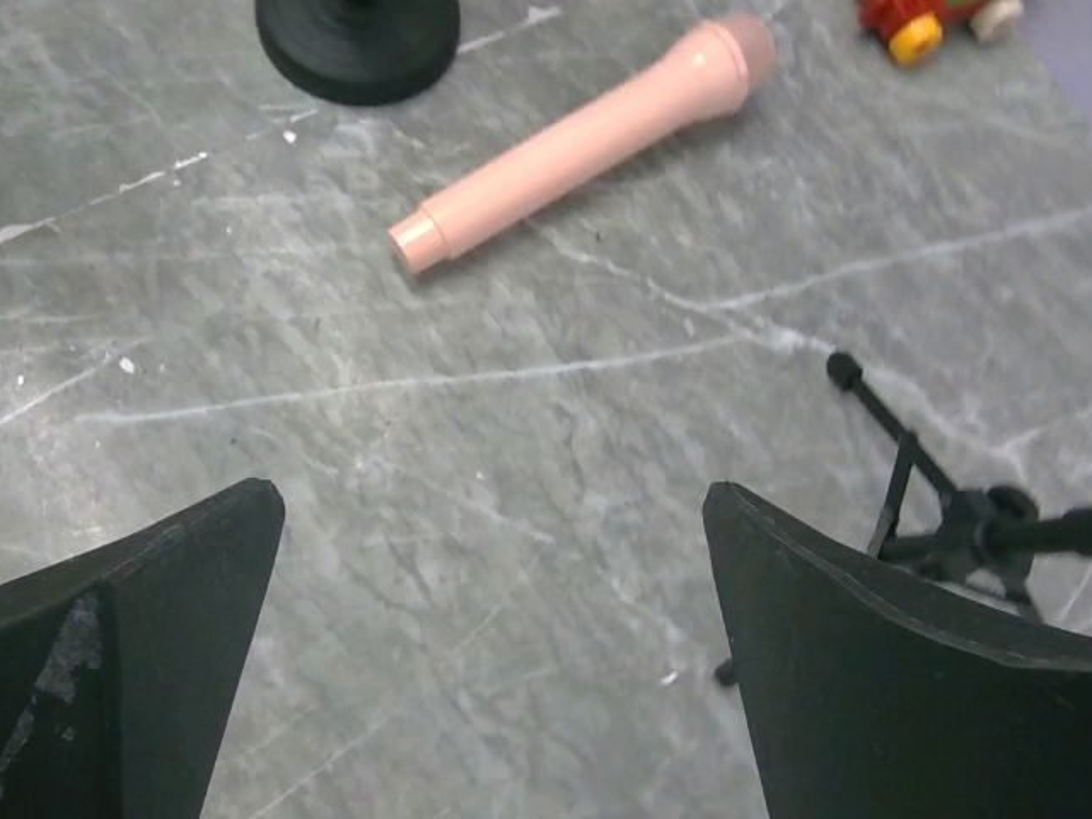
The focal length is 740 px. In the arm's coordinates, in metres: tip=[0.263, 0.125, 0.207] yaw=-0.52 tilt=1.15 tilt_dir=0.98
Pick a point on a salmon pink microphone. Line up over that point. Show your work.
Salmon pink microphone: at (695, 86)
Going straight down, the gripper lands at: (438, 562)
Gap right in the picture ≈ 0.123 m
Gap up in the picture ≈ 0.241 m
Picture right, in the arm's axes = (cos(yaw), sin(yaw)) = (cos(-0.52), sin(-0.52)) = (0.868, -0.497)
Picture up, in the arm's axes = (-sin(yaw), cos(yaw)) = (0.497, 0.868)
Move = gap right · picture right + gap up · picture up = 0.123 · (0.868, -0.497) + 0.241 · (0.497, 0.868) = (0.227, 0.148) m
New position = tip + move = (0.263, 0.125) + (0.227, 0.148) = (0.490, 0.273) m
Length of the move = √(0.227² + 0.148²) = 0.271 m
Lined up already (within 0.02 m)? 0.271 ≥ 0.02, so no
